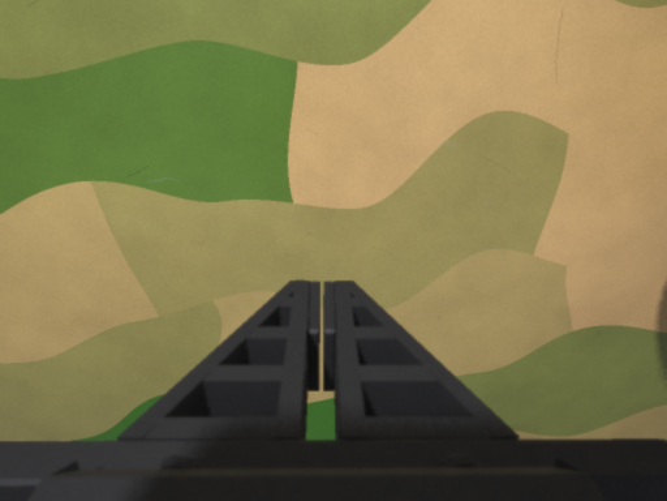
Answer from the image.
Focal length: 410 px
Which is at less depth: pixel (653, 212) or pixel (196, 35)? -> pixel (196, 35)
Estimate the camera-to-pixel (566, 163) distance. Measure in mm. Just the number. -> 156
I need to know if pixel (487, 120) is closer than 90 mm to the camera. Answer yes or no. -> No
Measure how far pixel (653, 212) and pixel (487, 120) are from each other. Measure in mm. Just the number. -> 83
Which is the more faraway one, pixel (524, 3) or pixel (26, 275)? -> pixel (26, 275)
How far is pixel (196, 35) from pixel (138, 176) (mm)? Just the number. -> 52
